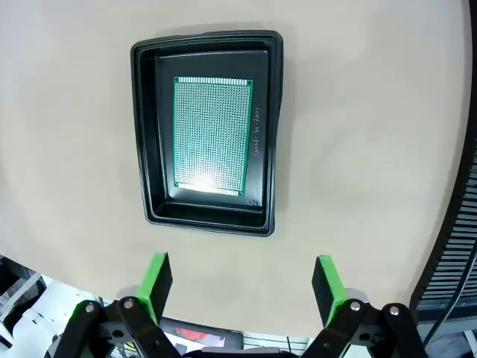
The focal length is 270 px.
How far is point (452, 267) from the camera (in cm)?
24.6
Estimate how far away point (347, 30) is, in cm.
20.2
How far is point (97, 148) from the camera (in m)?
0.294
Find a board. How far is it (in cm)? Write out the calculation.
Pixel: (212, 136)
Edge pixels: (205, 191), (213, 77)
Span in the image = sqrt((213 - 205)**2 + (191 - 77)**2) = 114 px
Real span ~ 11.8 cm
Depth = focal length * real span / span in the image = 270 * 11.8 / 114 = 27.9 cm
